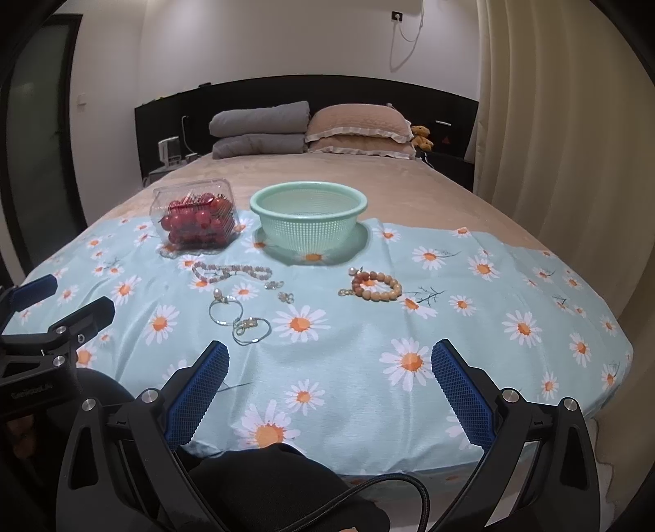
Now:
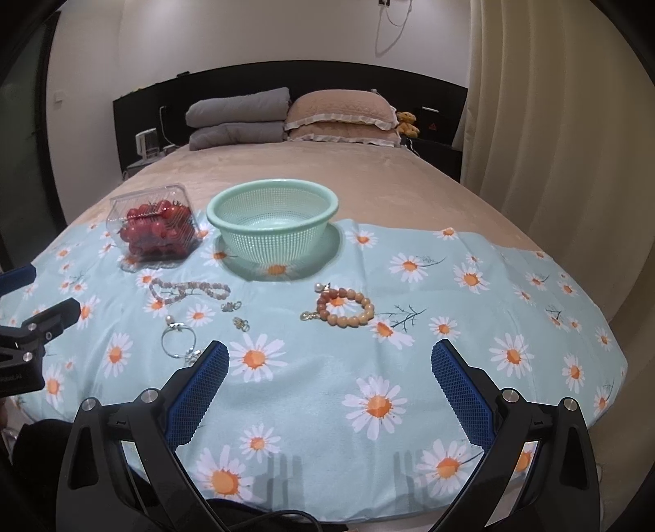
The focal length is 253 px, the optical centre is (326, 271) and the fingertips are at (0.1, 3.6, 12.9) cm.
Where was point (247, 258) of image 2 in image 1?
[286, 246]
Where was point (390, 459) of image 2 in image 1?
[424, 410]
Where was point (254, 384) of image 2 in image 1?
[301, 344]
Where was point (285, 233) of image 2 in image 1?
[324, 223]
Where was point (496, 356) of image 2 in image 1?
[509, 328]
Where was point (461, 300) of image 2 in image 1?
[475, 285]
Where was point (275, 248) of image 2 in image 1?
[313, 238]
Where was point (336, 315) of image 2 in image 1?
[370, 291]
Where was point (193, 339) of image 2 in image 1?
[240, 310]
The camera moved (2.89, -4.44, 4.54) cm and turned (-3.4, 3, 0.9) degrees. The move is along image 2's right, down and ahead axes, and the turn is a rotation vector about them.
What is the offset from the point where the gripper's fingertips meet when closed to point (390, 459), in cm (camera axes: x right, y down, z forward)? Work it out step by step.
Match in image 1: (424, 410)
Lens distortion: too large to triangulate
Depth by eye ≈ 17.1 cm
Right of the camera ≈ 5.6 cm
Down from the camera ≈ 16.5 cm
From the fingertips = (right, down, depth) - fingertips = (5.6, 16.5, 17.1) - (0.1, 3.6, 12.9) = (5.5, 12.9, 4.2) cm
Between the fingers? no
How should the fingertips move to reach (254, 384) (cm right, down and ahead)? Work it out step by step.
Match in image 1: (301, 344)
Lens distortion: too large to triangulate
Depth by eye ≈ 21.8 cm
Right of the camera ≈ -6.9 cm
Down from the camera ≈ 10.8 cm
From the fingertips = (right, down, depth) - fingertips = (-6.9, 10.8, 21.8) - (0.1, 3.6, 12.9) = (-7.0, 7.2, 8.9) cm
Between the fingers? no
